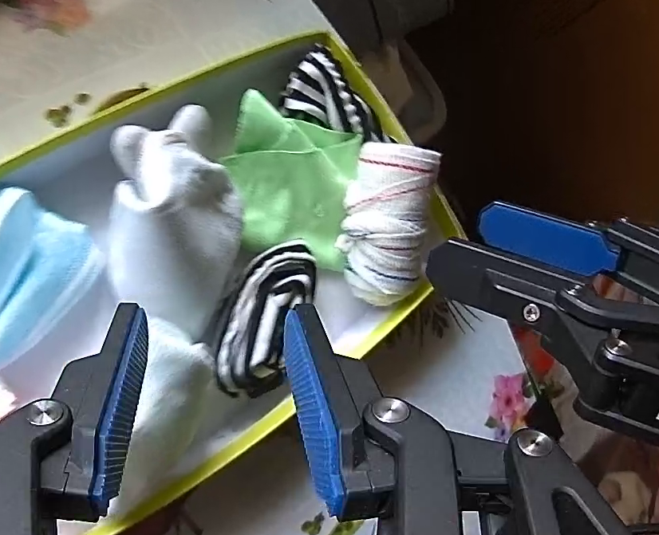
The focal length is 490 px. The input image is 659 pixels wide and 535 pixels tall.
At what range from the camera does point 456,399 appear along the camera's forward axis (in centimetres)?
30.1

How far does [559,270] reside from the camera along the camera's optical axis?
0.451ft

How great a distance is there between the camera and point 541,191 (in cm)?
95.6

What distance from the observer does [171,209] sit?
0.560 feet

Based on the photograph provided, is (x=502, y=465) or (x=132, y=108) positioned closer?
(x=502, y=465)

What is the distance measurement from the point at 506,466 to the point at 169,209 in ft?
0.461

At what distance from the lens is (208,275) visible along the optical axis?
19.2 centimetres

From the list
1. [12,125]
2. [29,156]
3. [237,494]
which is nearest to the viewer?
[29,156]

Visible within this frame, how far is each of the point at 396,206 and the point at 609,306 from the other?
126 mm

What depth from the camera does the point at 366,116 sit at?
251mm

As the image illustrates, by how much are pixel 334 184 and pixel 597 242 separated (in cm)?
13.3

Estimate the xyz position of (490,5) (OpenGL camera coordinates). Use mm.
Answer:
(315, 446, -760)

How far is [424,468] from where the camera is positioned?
2.92 inches

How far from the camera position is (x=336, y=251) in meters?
0.258

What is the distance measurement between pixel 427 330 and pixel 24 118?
0.839ft

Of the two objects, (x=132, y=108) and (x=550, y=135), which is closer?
(x=132, y=108)

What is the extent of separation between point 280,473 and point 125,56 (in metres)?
0.237

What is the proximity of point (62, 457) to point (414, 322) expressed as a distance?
0.243 m

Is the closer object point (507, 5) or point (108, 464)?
point (108, 464)

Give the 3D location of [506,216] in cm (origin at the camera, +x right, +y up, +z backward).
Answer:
(7.3, 1.8, -19.2)

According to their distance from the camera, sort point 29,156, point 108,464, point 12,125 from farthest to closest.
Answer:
point 12,125 → point 29,156 → point 108,464

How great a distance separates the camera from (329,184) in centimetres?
24.7

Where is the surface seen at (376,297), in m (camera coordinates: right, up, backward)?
(0.024, -0.015, -0.243)
